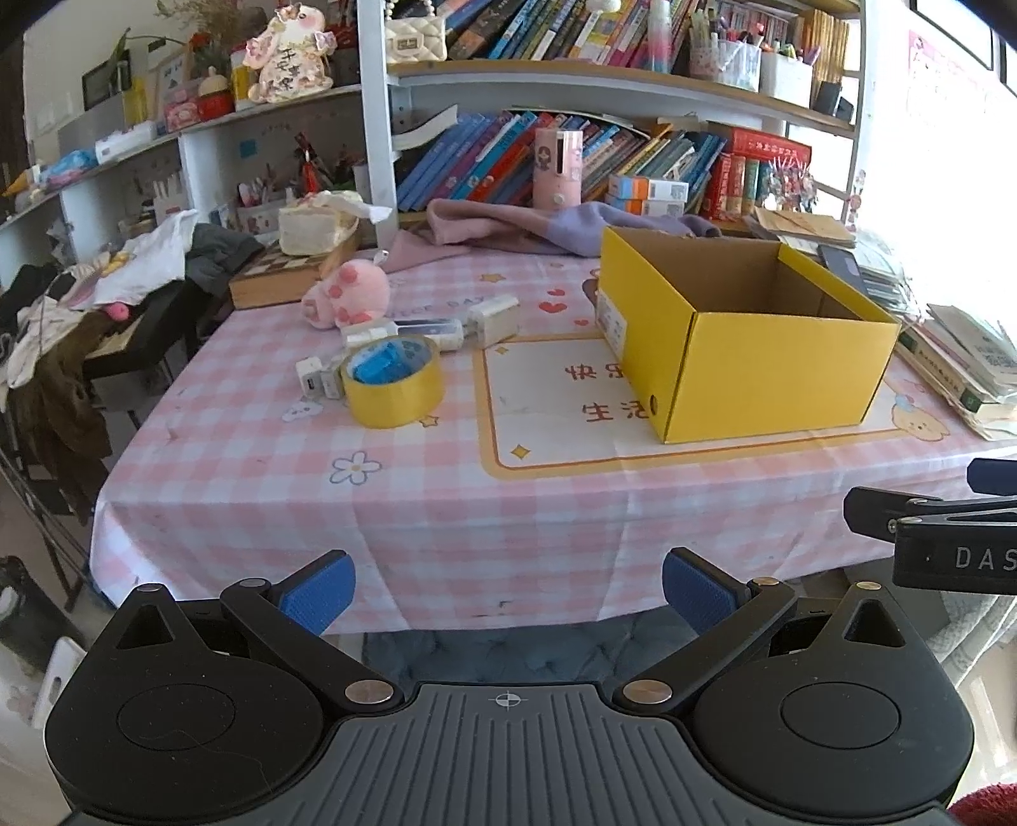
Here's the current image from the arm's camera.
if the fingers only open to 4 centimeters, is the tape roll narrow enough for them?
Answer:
nope
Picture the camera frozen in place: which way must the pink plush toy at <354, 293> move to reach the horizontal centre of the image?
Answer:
right
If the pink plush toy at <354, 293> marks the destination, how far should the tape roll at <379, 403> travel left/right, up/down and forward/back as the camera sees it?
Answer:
left: 6.7 centimeters; up: 13.1 centimeters; forward: 11.7 centimeters
